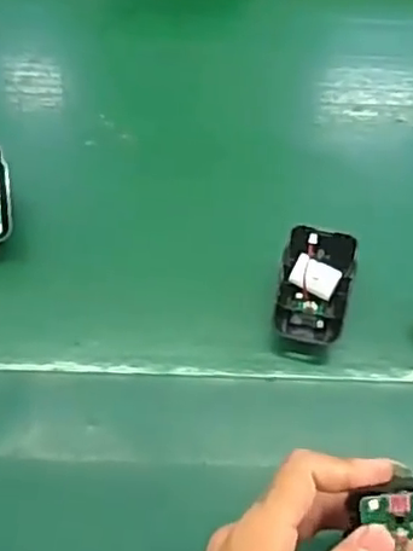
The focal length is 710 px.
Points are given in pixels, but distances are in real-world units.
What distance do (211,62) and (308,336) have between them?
0.352 meters

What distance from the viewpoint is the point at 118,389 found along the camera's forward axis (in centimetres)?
41.4

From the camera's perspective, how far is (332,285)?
43.8 cm

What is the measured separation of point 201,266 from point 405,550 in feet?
1.472

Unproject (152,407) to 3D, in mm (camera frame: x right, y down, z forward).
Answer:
(-30, 74, 416)

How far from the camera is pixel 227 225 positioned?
729mm

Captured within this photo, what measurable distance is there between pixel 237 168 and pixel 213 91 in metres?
0.081

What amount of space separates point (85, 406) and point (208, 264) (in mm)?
333

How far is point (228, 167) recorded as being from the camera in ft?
2.351

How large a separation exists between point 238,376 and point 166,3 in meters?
0.405

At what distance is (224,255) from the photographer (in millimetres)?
727

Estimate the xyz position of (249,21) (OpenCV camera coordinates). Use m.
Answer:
(0.041, -0.246, 0.671)

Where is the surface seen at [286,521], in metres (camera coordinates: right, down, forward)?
(0.033, 0.099, 0.297)

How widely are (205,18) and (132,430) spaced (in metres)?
0.422

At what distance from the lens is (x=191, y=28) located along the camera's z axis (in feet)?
2.203

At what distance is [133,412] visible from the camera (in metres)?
0.414

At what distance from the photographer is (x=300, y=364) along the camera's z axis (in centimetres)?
43.8

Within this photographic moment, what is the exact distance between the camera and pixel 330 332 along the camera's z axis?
0.431m
